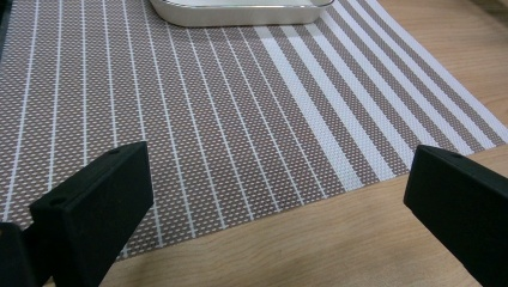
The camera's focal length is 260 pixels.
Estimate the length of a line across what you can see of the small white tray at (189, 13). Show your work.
Physical span ~ 12.3 cm
Opposite edges: (157, 13), (320, 13)
Span in pixels = 320 - 157 = 163 px
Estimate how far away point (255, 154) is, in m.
0.133
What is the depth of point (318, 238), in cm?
11.5
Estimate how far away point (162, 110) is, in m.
0.139
